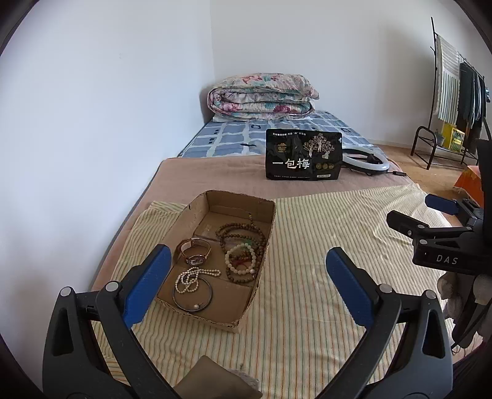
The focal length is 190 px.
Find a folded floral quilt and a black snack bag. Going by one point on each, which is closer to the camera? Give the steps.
Folded floral quilt: pixel (261, 97), depth ~ 112.4 cm
Black snack bag: pixel (303, 158), depth ~ 53.3 cm
Comparison: 53.3 < 112.4
Answer: black snack bag
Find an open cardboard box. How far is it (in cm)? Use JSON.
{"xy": [240, 303], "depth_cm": 26.6}
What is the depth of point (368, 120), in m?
1.567
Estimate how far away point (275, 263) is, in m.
0.332
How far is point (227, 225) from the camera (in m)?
0.399
